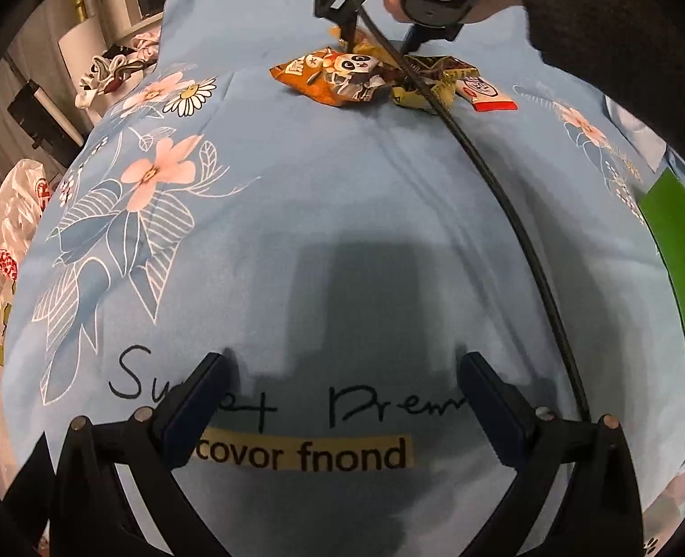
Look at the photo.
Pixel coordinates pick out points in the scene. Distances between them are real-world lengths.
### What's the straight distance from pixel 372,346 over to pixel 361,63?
Around 0.203m

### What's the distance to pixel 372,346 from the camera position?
Around 0.111m

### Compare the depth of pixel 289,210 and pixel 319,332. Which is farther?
Pixel 289,210

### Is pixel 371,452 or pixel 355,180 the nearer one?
Pixel 371,452

